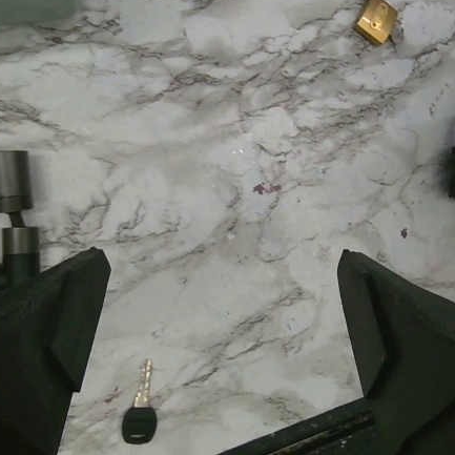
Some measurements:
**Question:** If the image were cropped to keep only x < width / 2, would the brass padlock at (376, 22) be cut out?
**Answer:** Yes

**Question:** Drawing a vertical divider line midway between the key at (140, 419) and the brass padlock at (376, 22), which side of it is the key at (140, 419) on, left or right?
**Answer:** Left

